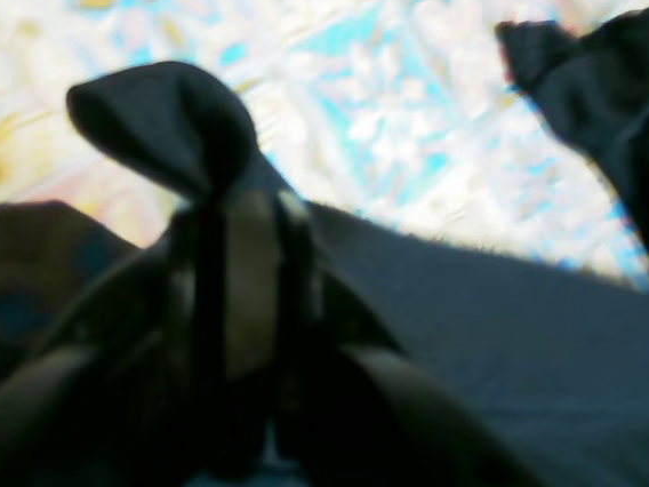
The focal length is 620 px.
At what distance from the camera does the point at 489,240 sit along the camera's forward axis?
0.314 meters

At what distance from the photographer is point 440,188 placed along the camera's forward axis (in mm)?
304

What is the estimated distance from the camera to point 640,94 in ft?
1.309

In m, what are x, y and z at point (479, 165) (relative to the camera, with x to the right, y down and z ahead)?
(0.076, -0.039, 0.329)

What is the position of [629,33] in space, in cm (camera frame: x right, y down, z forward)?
(17.7, -12.4, 40.2)

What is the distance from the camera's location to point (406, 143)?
0.297m

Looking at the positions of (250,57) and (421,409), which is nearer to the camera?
(421,409)

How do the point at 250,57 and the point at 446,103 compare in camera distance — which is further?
the point at 446,103

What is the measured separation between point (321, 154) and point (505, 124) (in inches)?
5.36

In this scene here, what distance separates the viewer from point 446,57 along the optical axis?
1.092 feet

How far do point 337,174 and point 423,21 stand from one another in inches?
4.49

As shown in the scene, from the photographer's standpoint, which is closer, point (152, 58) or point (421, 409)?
point (421, 409)

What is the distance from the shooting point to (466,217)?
31.0 cm

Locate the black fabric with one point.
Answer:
(168, 125)

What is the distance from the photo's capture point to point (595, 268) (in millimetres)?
375

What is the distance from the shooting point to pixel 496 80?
0.359 metres

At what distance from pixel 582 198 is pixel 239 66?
0.231 m

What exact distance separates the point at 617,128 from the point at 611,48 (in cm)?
5.0
